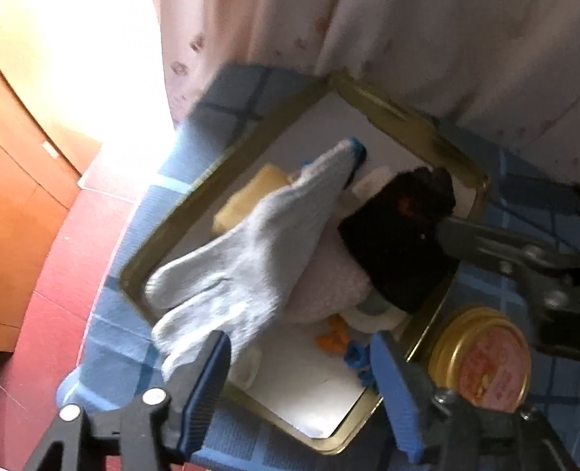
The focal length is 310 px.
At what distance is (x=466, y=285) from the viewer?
255 mm

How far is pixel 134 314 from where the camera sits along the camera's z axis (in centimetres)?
22.2

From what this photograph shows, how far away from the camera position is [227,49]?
32.5 centimetres

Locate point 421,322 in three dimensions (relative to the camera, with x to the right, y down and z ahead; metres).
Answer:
(0.098, 0.063, 0.203)

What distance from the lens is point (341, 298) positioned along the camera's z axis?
0.202 m

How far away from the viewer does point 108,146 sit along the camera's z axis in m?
1.122

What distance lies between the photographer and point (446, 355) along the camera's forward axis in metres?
0.185

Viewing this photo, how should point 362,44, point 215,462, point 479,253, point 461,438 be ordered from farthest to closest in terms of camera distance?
point 362,44 → point 215,462 → point 479,253 → point 461,438

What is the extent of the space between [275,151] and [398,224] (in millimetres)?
135

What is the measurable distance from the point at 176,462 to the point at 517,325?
0.331 m

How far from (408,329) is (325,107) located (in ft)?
0.757

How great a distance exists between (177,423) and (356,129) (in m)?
0.298

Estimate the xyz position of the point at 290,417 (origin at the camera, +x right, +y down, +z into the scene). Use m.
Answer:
(-0.001, 0.135, 0.198)

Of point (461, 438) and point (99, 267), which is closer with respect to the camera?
point (461, 438)

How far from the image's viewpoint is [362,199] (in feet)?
0.822

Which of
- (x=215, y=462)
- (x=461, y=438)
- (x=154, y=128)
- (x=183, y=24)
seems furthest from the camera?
(x=154, y=128)

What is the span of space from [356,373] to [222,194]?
18.4 cm

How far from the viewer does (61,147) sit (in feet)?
2.904

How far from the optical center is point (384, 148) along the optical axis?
0.294 meters

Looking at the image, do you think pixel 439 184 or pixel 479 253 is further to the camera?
pixel 439 184

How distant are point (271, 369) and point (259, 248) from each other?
98 millimetres

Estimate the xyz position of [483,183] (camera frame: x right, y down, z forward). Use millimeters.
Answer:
(190, -55, 253)

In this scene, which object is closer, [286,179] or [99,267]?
[286,179]
